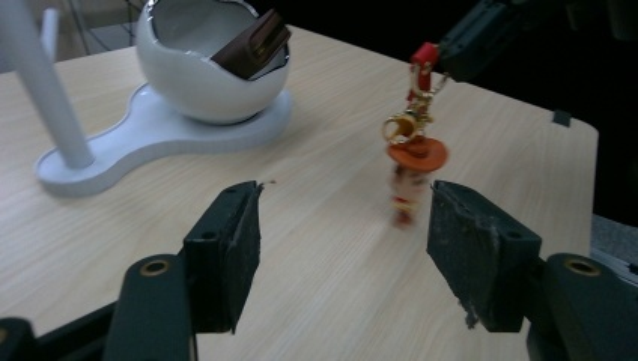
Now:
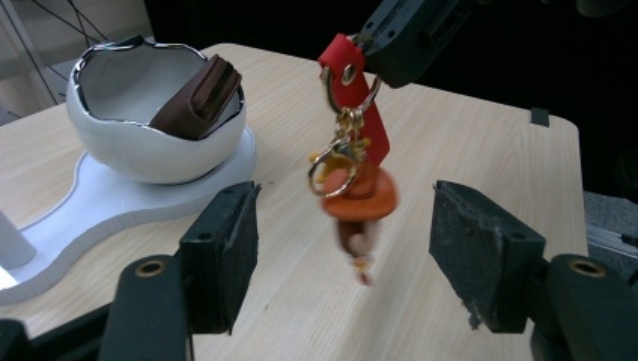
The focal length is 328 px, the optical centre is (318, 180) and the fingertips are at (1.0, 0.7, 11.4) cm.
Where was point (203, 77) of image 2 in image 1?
[261, 24]
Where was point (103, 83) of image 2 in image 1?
[167, 24]
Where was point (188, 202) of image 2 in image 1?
[229, 140]
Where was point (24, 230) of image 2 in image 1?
[90, 141]
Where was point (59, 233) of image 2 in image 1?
[115, 148]
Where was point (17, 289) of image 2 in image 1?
[78, 185]
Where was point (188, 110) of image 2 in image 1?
[245, 50]
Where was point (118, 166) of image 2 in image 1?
[171, 97]
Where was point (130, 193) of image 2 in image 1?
[177, 125]
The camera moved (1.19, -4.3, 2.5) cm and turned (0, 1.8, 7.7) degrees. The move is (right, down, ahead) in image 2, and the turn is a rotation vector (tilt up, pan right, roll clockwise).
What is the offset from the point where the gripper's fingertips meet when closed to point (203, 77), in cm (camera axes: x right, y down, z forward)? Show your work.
In image 1: (261, 24)
Lens distortion: small
With the camera's turn undone = (261, 24) rotated by (0, -1.8, -7.7) degrees = (230, 33)
Parallax in y = 33 − 77 = -44 px
Pixels from centre = 33 − 180 = -147 px
Depth = (focal length × move down − pixels from centre × move ahead) ÷ parallax = (328 × (-4.3) − (-147) × 2.5) ÷ (-44) = (-1410.4 − (-367.5)) ÷ (-44) = -1042.9 ÷ (-44) = 23.7 cm
Right of the camera = (x − centre x) × depth ÷ focal length = (203 − 318) × 23.7 ÷ 328 = -8.3 cm
Down from the camera = (y − centre y) × depth ÷ focal length = (77 − 180) × 23.7 ÷ 328 = -7.4 cm
Offset = (right, down, depth) − fingertips = (-8.3, -7.4, 23.7) − (1.0, 0.7, 11.4) = (-9.3, -8.1, 12.3) cm
Between the fingers? no
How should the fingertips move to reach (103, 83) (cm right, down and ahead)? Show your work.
In image 1: (167, 24)
Lens distortion: small
With the camera's turn undone = (167, 24) rotated by (0, -1.8, -7.7) degrees = (134, 44)
Parallax in y = 44 − 83 = -39 px
Pixels from centre = 44 − 180 = -136 px
Depth = (focal length × move down − pixels from centre × move ahead) ÷ parallax = (328 × (-4.3) − (-136) × 2.5) ÷ (-39) = (-1410.4 − (-340)) ÷ (-39) = -1070.4 ÷ (-39) = 27.4 cm
Right of the camera ≈ -18.2 cm
Down from the camera ≈ -8.2 cm
Offset = (right, down, depth) − fingertips = (-18.2, -8.2, 27.4) − (1.0, 0.7, 11.4) = (-19.2, -8.9, 16.0) cm
Between the fingers? no
